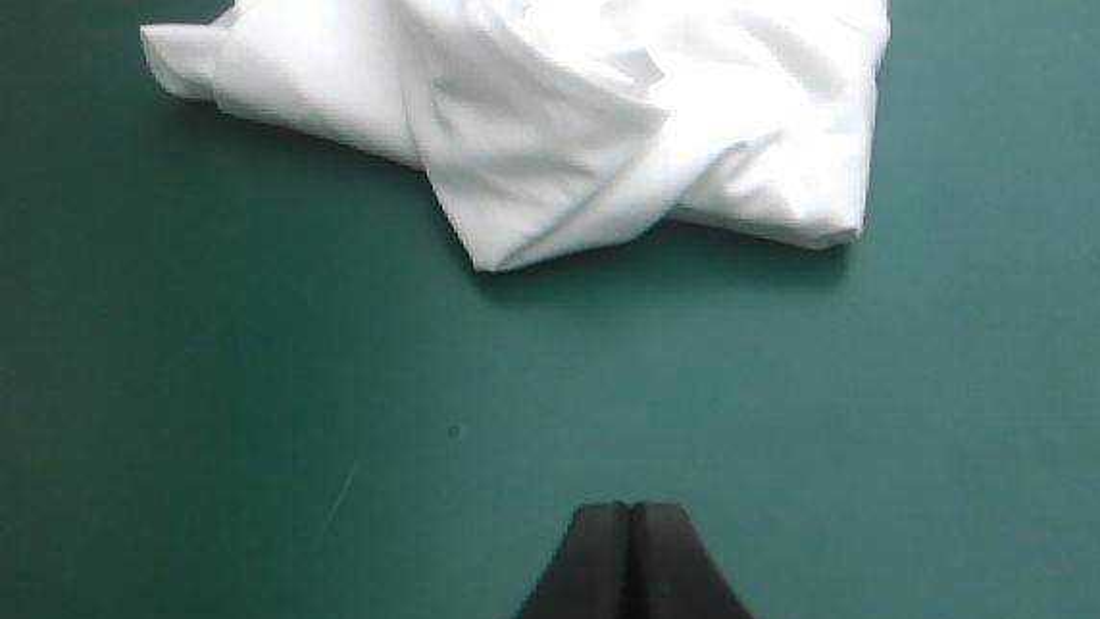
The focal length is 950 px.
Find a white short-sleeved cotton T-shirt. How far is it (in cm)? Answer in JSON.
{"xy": [558, 89], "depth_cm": 34.0}
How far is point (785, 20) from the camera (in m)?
0.383
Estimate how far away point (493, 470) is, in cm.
32.5
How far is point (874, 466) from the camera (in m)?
0.323
